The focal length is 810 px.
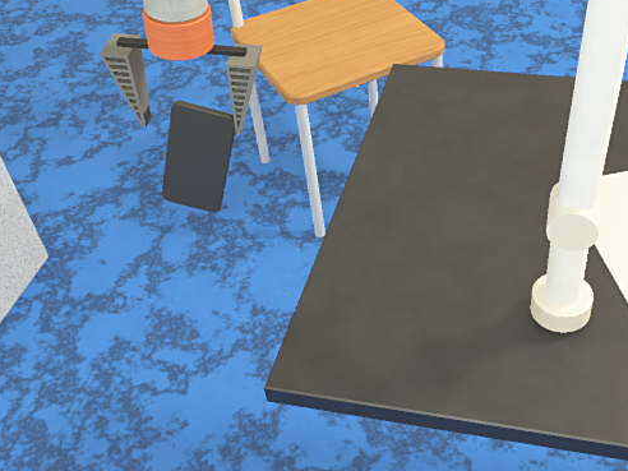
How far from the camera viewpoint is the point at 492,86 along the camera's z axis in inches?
49.78

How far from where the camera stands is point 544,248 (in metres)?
0.997

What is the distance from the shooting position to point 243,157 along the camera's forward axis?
2.487 meters

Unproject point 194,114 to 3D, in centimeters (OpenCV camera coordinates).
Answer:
(-12.6, -12.9, 86.9)

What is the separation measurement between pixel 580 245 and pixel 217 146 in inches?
15.83

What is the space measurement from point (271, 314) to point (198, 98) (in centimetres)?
102.2

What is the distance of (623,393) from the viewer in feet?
2.730

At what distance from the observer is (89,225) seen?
233.9 centimetres

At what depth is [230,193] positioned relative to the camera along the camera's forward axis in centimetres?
237.1

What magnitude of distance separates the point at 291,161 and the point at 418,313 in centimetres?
154.6

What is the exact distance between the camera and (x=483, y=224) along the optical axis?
3.416ft

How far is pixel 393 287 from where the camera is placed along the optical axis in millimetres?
980

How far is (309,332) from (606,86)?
443 mm

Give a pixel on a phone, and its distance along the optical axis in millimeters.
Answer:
(197, 156), 908 millimeters

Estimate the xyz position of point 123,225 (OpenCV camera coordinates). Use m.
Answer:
(-0.534, -0.029, 2.322)
